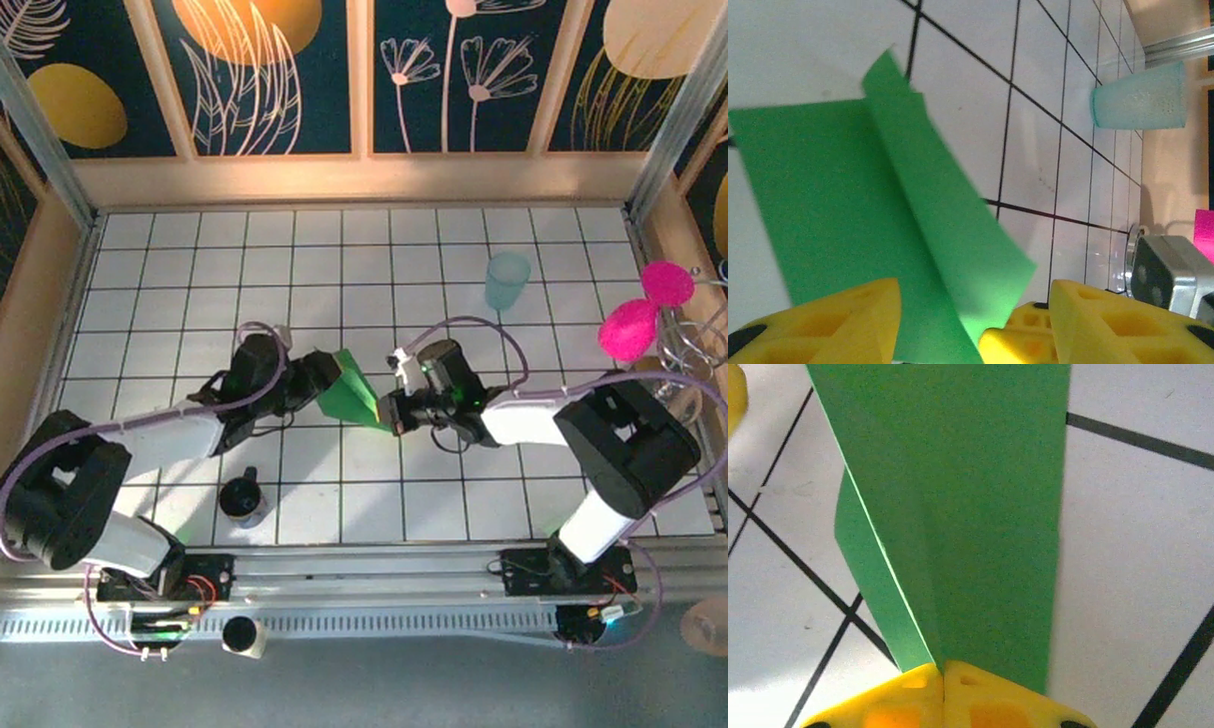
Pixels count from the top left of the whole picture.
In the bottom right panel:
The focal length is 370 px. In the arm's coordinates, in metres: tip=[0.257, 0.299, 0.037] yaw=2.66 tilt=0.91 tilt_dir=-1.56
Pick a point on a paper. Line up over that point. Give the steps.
Paper: pixel (973, 459)
Where the gripper would land: (986, 678)
Offset right in the image ≈ 0.003 m
Offset up in the image ≈ 0.072 m
Image right, in the arm's axes = (cos(yaw), sin(yaw)) = (cos(2.66), sin(2.66)) = (-0.886, 0.463)
Image up, in the arm's axes = (-sin(yaw), cos(yaw)) = (-0.463, -0.886)
Move = offset right × image right + offset up × image up = 0.003 × (-0.886, 0.463) + 0.072 × (-0.463, -0.886) = (-0.036, -0.062) m
Goal = tip + move = (0.257, 0.299) + (-0.036, -0.062) = (0.221, 0.237) m
Length of the move = √((-0.036)² + (-0.062)²) = 0.072 m
Lined up before the move (within 0.02 m)? 0.072 ≥ 0.02, so no
